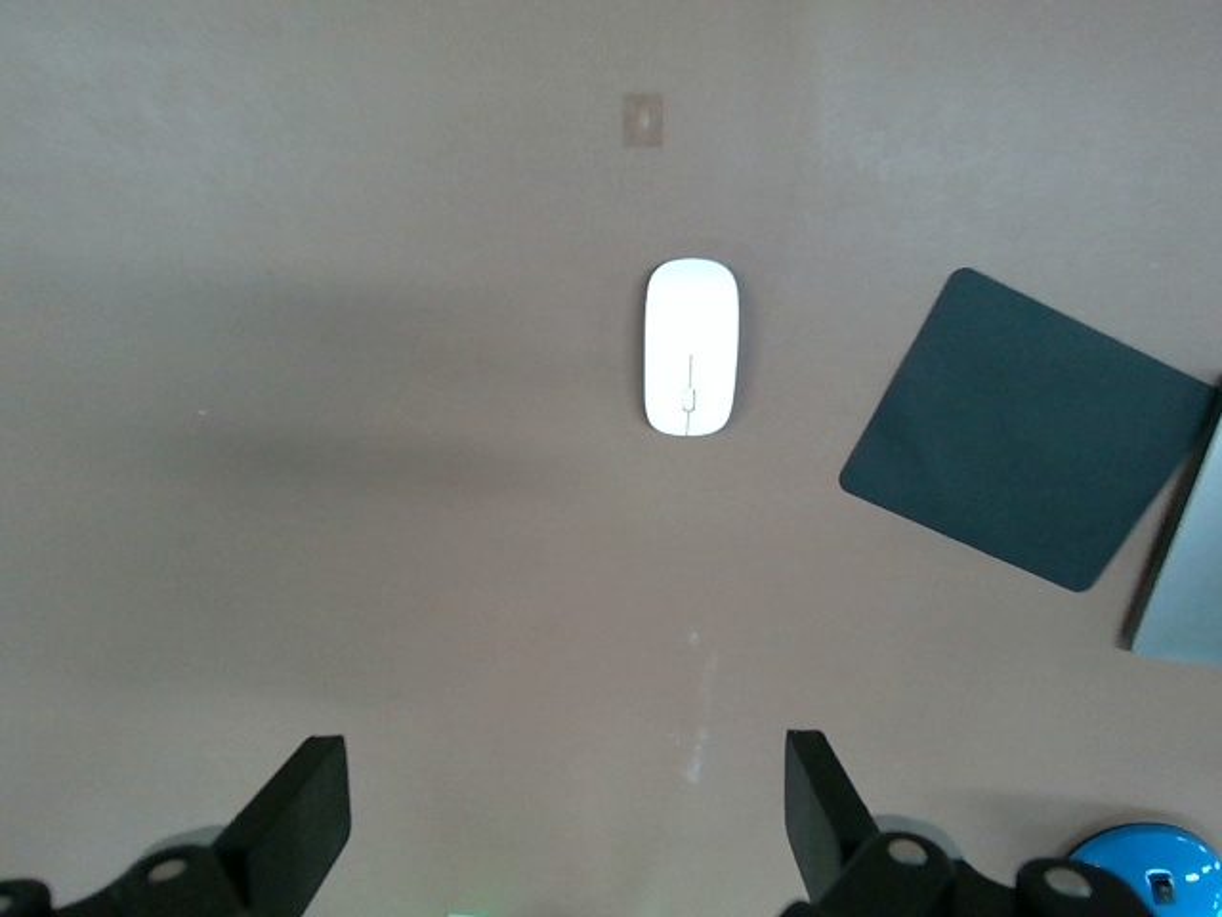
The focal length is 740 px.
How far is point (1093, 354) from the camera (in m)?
0.47
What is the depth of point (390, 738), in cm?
58.0
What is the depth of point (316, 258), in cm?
46.7
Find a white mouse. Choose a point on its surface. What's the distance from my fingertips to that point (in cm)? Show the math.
Where the fingertips would meet: at (570, 746), depth ≈ 16.4 cm
White mouse: at (694, 291), depth ≈ 45.3 cm
Ahead = object depth − fingertip depth = 45.3 − 16.4 = 28.9 cm
Right of the fingertips ≈ 5.7 cm
Down from the fingertips ≈ -17.0 cm
Distance = √(ahead² + right² + down²) = √(28.9² + 5.7² + (-17.0)²) = 34.0 cm
